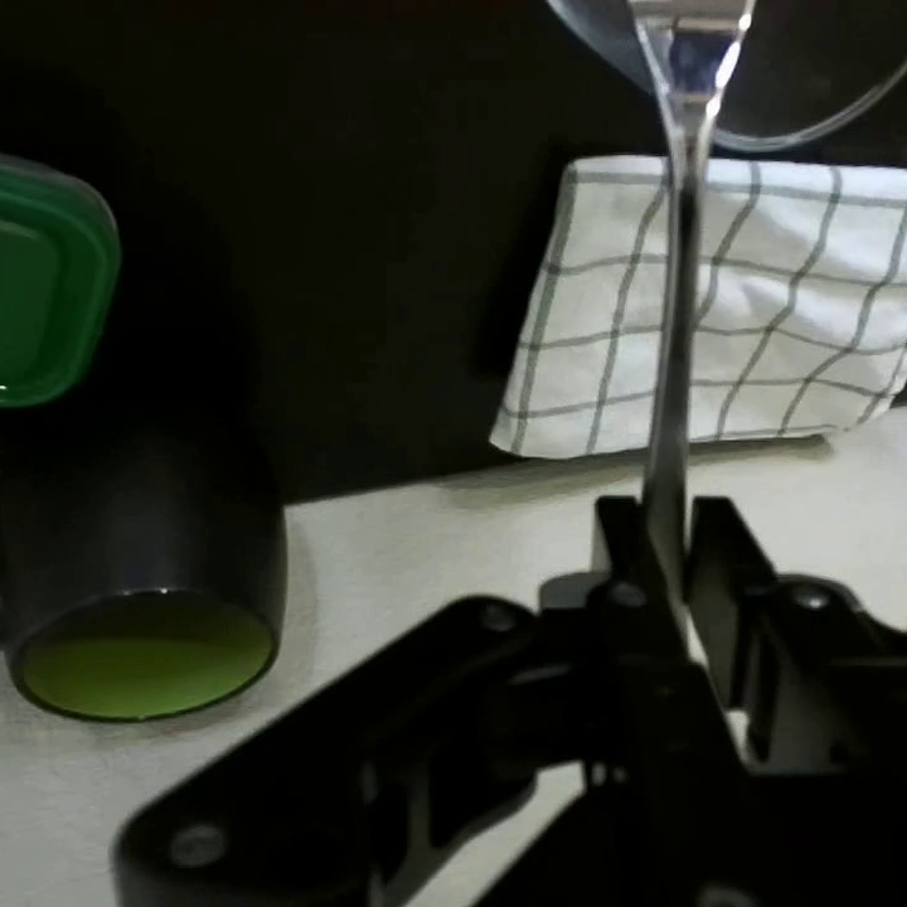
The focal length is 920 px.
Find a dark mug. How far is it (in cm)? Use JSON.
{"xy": [137, 552], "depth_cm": 30.2}
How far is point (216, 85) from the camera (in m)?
0.287
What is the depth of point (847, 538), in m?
0.477
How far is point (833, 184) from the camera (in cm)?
37.4
